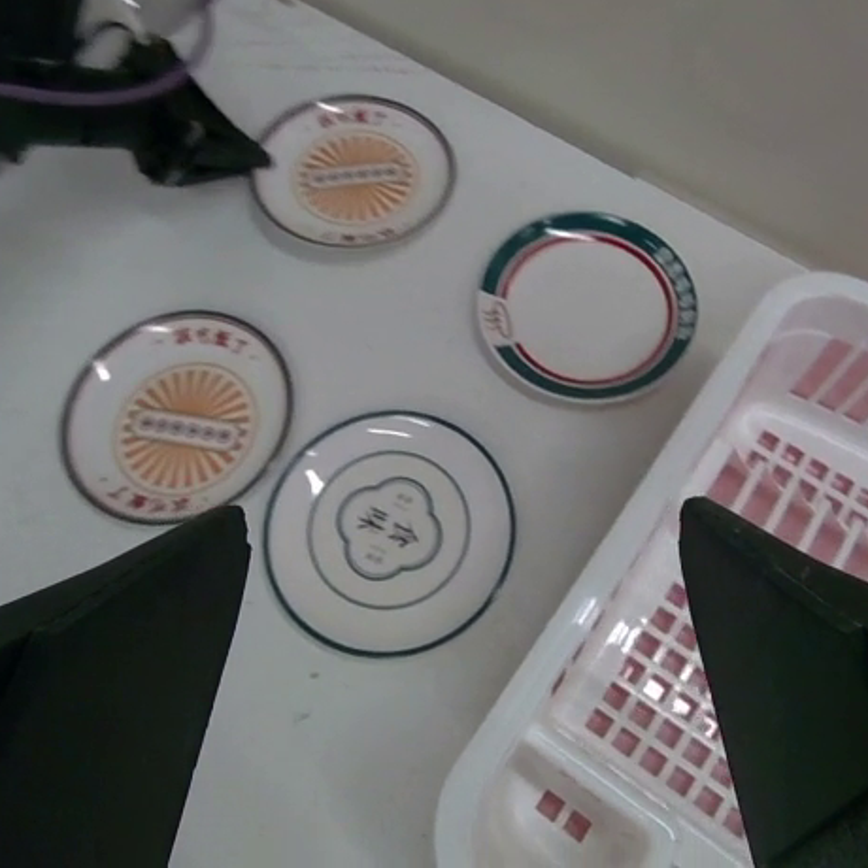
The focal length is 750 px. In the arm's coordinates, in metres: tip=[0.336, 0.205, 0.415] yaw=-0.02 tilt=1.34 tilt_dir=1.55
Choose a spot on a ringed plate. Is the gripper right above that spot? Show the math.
Ringed plate: pixel (391, 529)
Where the gripper would land: (485, 709)
Offset right in the image ≈ -0.066 m
Offset up in the image ≈ 0.123 m
Image right, in the arm's axes = (cos(yaw), sin(yaw)) = (cos(-0.02), sin(-0.02)) = (1.000, -0.020)
Image up, in the arm's axes = (-sin(yaw), cos(yaw)) = (0.020, 1.000)
Move = offset right · image right + offset up · image up = -0.066 · (1.000, -0.020) + 0.123 · (0.020, 1.000) = (-0.064, 0.124) m
Target = tip + move = (0.336, 0.205) + (-0.064, 0.124) = (0.272, 0.329) m
Distance to move = √((-0.064)² + 0.124²) = 0.140 m
Lined up (within 0.02 m)? 0.140 ≥ 0.02, so no
